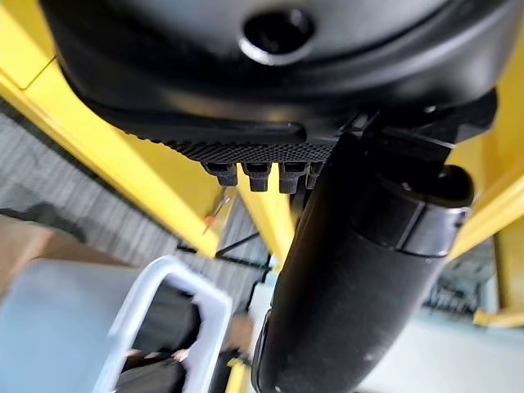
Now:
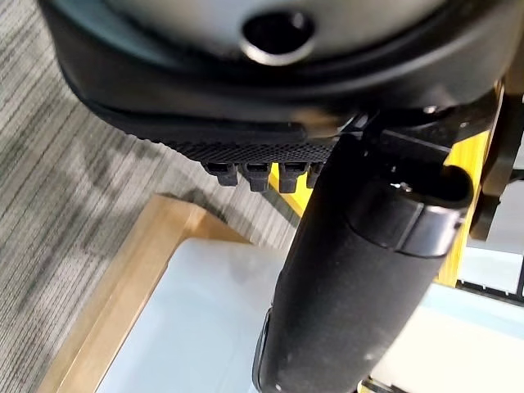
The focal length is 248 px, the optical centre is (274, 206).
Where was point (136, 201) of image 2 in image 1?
out of view
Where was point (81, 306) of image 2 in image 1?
out of view
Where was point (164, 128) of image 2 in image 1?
on the gripper
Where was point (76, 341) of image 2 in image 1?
out of view
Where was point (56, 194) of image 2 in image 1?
out of view
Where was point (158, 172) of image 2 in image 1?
out of view
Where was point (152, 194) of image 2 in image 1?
out of view
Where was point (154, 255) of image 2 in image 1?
out of view
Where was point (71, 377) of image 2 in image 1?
out of view
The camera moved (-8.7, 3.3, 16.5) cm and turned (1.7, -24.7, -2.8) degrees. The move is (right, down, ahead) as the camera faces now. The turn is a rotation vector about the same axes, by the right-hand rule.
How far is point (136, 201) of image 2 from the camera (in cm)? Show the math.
Same point in image 1: out of view, so can't triangulate
Depth by eye ≈ 54.8 cm
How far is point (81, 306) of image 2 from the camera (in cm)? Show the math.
Same point in image 1: out of view, so can't triangulate
Depth by eye ≈ 50.2 cm
